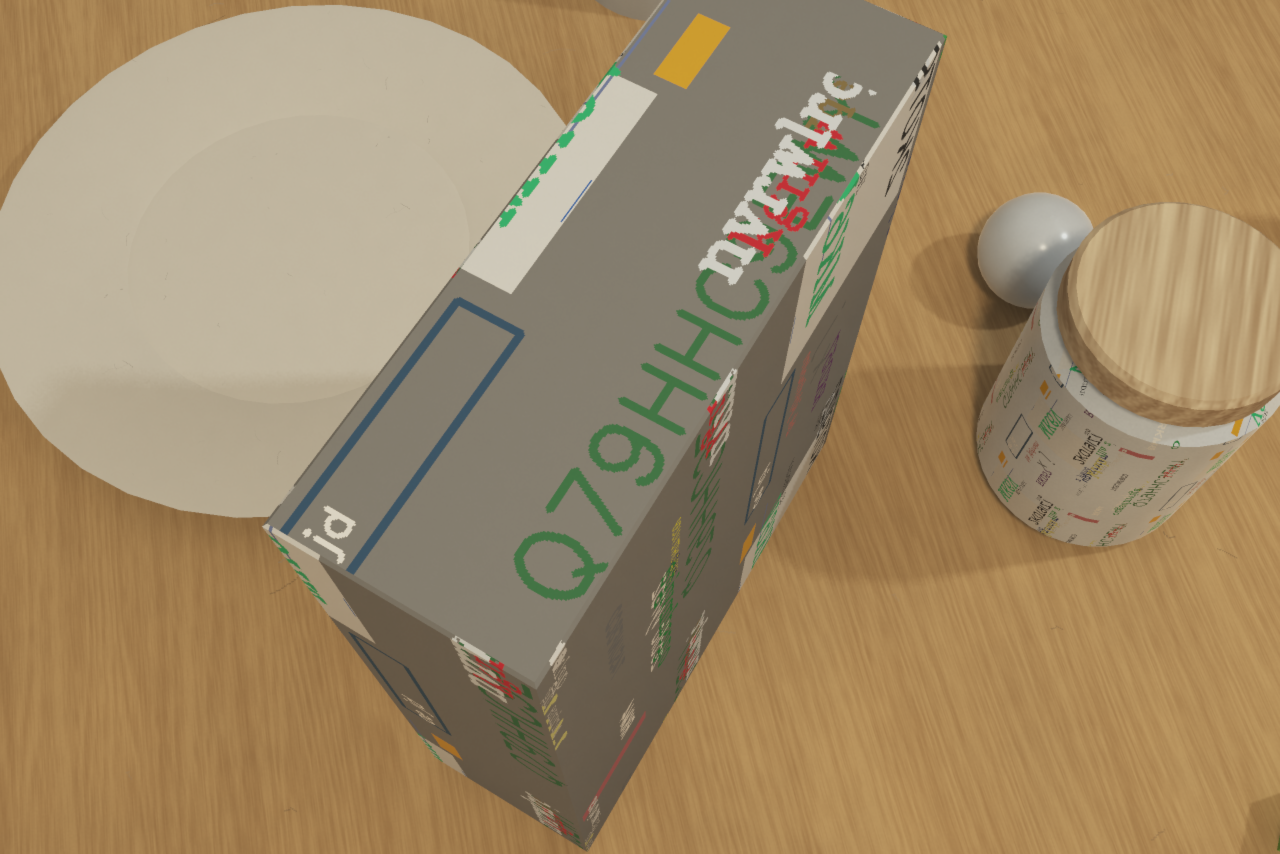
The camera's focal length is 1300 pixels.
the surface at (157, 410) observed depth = 47.0 cm
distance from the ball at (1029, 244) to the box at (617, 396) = 26.9 cm
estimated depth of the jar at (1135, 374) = 36.2 cm
